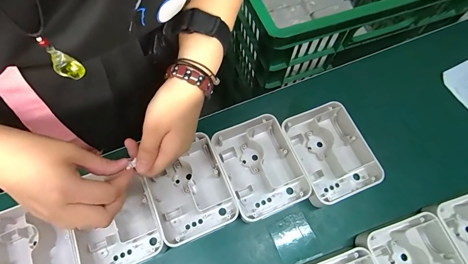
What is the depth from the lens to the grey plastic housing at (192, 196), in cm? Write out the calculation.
Edges: (195, 134), (232, 221)
Physical span parallel to the image plane ≈ 12.7 cm
Span in pixels = sqrt((232 - 195)^2 + (221 - 134)^2) = 95 px
Focal length ≈ 280 px
Distance from the camera = focal length * physical span / span in pixels = 280 * 12.7 / 95 = 37.4 cm
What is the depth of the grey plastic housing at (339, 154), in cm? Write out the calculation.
Edges: (316, 107), (350, 195)
Physical span parallel to the image plane ≈ 13.4 cm
Span in pixels = sqrt((350 - 316)^2 + (195 - 107)^2) = 94 px
Distance from the camera = focal length * physical span / span in pixels = 280 * 13.4 / 94 = 39.9 cm
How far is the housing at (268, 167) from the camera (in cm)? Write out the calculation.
Edges: (243, 122), (279, 210)
Physical span parallel to the image plane ≈ 13.2 cm
Span in pixels = sqrt((279 - 243)^2 + (210 - 122)^2) = 95 px
Distance from the camera = focal length * physical span / span in pixels = 280 * 13.2 / 95 = 38.9 cm
